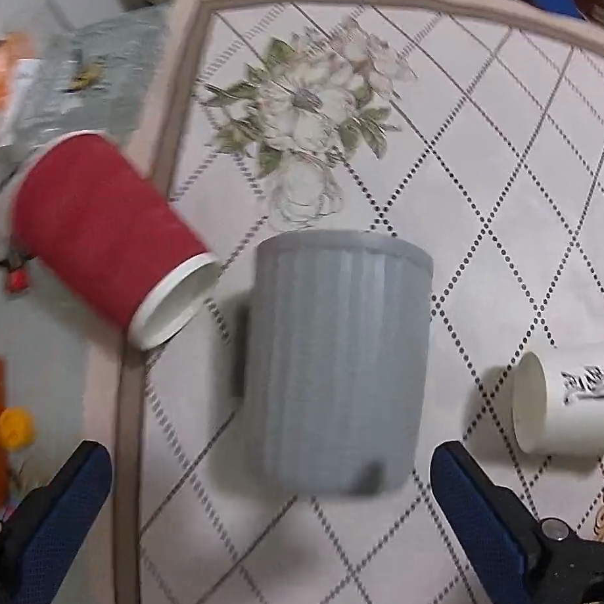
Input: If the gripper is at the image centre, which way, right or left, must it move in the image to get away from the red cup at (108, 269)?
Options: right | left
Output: right
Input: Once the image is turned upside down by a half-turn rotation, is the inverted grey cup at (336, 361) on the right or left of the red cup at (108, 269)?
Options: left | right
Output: left
